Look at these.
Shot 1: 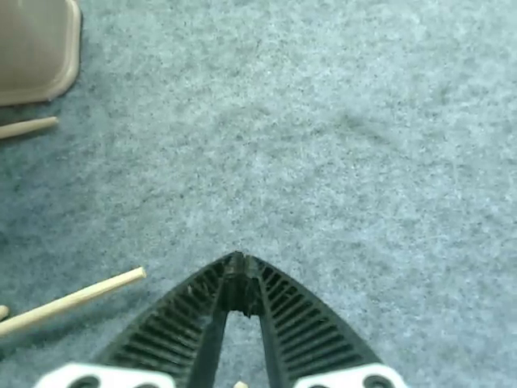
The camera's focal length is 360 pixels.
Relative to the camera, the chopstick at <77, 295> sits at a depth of 14.3 cm.
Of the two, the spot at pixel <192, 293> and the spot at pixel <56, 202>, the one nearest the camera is the spot at pixel <192, 293>.
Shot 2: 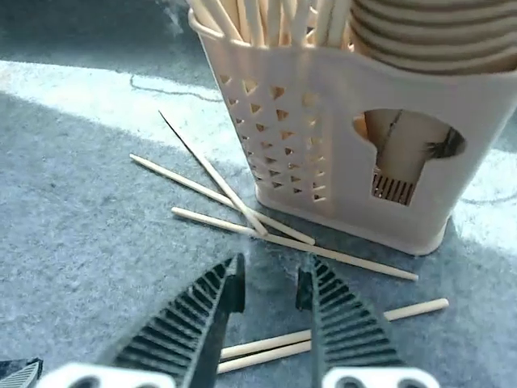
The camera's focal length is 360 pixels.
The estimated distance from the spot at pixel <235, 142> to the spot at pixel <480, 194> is 20.4 cm.
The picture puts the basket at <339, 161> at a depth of 20.3 cm.
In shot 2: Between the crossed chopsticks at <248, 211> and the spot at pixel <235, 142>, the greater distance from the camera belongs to the spot at pixel <235, 142>.
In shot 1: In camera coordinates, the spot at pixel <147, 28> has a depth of 20.4 cm.
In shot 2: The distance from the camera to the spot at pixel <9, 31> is 51.5 cm.
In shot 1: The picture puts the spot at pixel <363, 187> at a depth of 16.6 cm.
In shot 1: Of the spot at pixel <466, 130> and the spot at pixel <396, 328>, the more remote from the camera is the spot at pixel <466, 130>.
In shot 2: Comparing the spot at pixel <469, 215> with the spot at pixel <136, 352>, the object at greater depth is the spot at pixel <469, 215>.
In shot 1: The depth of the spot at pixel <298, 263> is 15.3 cm.
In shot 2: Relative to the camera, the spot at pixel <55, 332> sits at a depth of 26.4 cm.
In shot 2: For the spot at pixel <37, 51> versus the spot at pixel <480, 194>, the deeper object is the spot at pixel <37, 51>.
